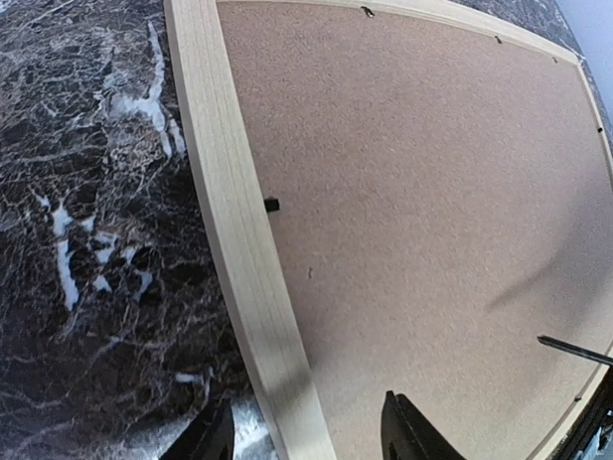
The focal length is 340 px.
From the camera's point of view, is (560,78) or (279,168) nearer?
(279,168)

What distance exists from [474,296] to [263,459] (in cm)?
12.9

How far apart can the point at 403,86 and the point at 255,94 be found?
0.079m

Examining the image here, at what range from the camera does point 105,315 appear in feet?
0.360

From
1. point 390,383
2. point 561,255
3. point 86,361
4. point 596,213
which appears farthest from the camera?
point 596,213

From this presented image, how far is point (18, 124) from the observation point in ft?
0.330

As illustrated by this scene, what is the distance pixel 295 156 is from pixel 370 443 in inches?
4.95

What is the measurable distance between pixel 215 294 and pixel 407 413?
0.083m

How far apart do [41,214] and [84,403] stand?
0.076 m

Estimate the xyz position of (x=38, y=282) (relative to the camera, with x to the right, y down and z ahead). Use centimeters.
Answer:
(-10.1, 2.0, 10.0)

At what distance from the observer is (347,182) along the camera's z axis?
137 millimetres

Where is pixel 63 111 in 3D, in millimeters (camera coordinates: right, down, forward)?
(-100, -49, 109)

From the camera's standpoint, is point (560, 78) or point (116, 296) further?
point (560, 78)

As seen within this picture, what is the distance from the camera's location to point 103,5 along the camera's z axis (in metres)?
0.118

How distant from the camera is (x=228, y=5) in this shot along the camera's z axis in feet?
0.415

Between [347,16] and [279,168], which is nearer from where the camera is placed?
[279,168]

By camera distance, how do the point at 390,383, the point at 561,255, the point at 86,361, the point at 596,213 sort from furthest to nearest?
the point at 596,213, the point at 561,255, the point at 390,383, the point at 86,361

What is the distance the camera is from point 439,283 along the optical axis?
0.150 metres

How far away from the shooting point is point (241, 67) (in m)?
0.126

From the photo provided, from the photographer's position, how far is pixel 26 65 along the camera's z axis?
0.102 m

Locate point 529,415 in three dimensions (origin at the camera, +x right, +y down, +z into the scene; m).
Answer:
(0.154, 0.127, 0.175)

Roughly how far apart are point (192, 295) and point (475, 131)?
173 millimetres

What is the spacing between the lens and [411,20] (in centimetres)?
17.1
